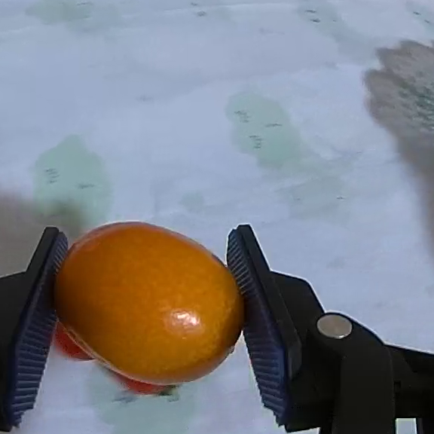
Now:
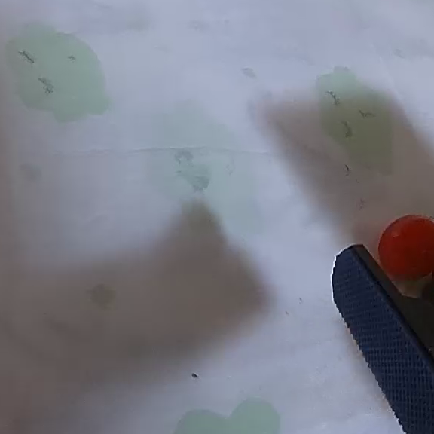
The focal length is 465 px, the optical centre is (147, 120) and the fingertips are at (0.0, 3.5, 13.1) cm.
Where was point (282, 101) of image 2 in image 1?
[0, 188]
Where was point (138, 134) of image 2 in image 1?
out of view
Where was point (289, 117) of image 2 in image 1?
[1, 205]
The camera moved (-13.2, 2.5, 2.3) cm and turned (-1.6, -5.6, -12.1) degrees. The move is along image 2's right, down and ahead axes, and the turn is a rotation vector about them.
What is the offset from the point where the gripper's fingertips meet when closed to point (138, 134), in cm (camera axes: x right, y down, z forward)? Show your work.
In image 1: out of view, so can't triangulate
Depth ≈ 20.0 cm
Right of the camera = (x - centre x) * depth / focal length = (138 - 147) * 20.0 / 465 = -0.4 cm
Down from the camera = (y - centre y) * depth / focal length = (134 - 120) * 20.0 / 465 = 0.6 cm
Offset = (right, down, depth) - fingertips = (-0.4, 0.6, 20.0) - (0.0, 3.5, 13.1) = (-0.4, -2.9, 6.9) cm
Between the fingers? no
